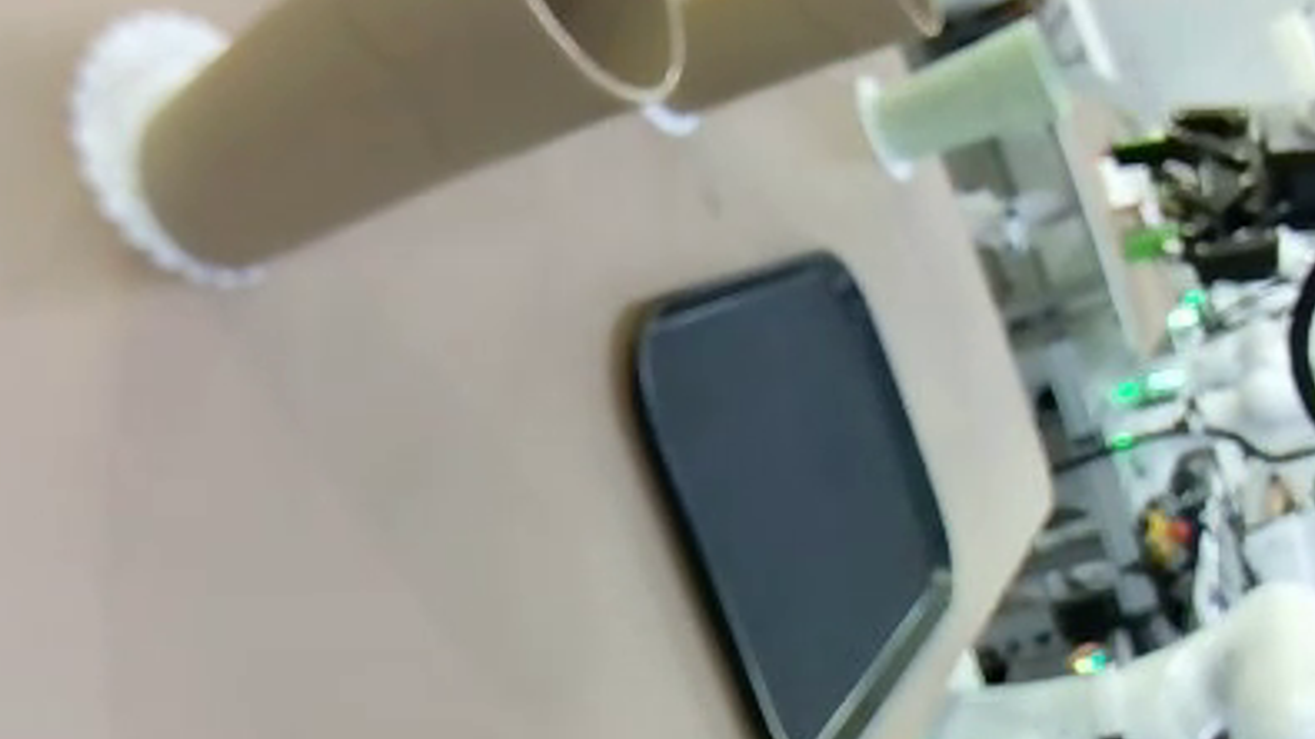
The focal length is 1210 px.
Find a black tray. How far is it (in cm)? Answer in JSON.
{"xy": [774, 414], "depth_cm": 69.7}
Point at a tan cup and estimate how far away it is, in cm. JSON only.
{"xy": [497, 14], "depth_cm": 27.1}
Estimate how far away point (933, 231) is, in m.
1.106
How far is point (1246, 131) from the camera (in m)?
0.724
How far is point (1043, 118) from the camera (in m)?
0.976
